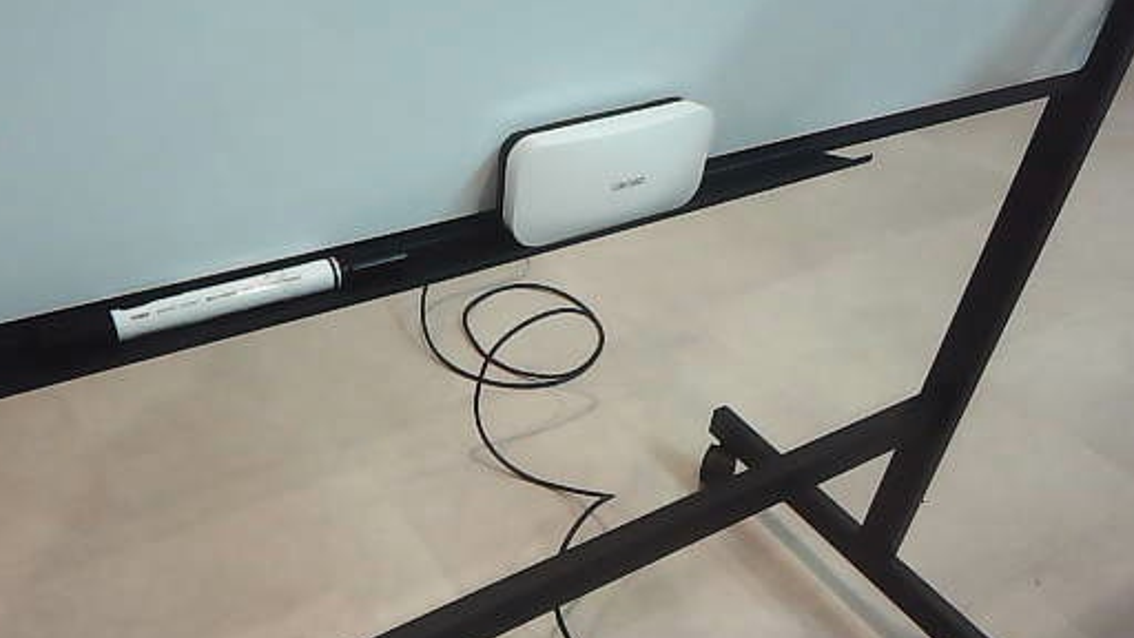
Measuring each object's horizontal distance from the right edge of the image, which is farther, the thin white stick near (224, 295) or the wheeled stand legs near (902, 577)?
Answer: the thin white stick
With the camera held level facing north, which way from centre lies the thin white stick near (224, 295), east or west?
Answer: west
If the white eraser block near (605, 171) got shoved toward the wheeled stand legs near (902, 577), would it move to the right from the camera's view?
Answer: yes
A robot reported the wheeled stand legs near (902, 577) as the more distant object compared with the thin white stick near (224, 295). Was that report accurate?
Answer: yes
